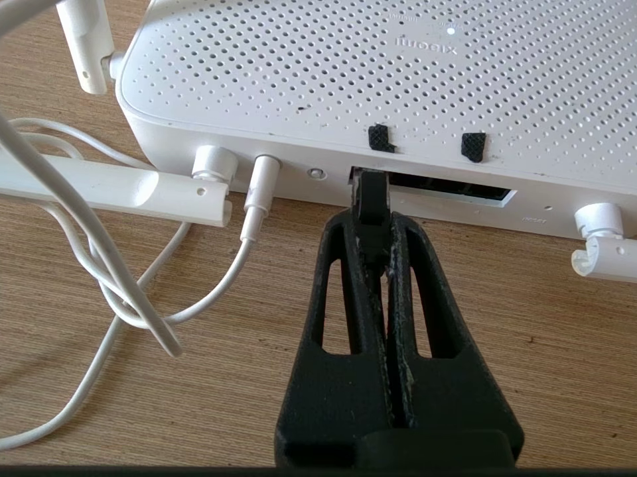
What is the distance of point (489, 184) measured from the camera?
0.415 feet

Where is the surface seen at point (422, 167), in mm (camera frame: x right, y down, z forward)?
(29, -19, 119)

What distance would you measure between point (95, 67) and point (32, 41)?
0.069m

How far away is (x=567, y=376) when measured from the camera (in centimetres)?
13.4

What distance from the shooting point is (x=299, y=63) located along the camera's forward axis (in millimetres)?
128

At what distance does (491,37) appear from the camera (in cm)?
14.1

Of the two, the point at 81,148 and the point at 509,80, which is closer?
the point at 509,80

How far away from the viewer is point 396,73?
0.129 m

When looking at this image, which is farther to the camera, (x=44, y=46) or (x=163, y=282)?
(x=44, y=46)

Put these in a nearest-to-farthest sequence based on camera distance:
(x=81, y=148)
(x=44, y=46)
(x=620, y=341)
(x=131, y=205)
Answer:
(x=131, y=205), (x=620, y=341), (x=81, y=148), (x=44, y=46)

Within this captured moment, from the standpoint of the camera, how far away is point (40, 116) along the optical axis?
16.6cm

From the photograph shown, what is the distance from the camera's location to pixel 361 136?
0.119 m

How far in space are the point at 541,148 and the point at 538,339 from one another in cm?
6.2

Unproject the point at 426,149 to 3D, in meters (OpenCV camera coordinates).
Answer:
(0.030, -0.025, 0.119)

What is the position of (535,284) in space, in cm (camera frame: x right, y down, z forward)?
(7.5, 1.6, 14.7)

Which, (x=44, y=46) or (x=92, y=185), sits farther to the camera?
(x=44, y=46)

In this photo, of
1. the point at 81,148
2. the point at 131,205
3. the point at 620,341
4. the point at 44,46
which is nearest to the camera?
the point at 131,205

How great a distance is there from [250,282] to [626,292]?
13.1cm

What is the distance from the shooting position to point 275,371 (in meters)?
0.131

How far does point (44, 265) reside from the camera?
0.465 feet

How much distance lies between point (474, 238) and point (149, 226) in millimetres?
114

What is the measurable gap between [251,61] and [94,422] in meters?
0.113
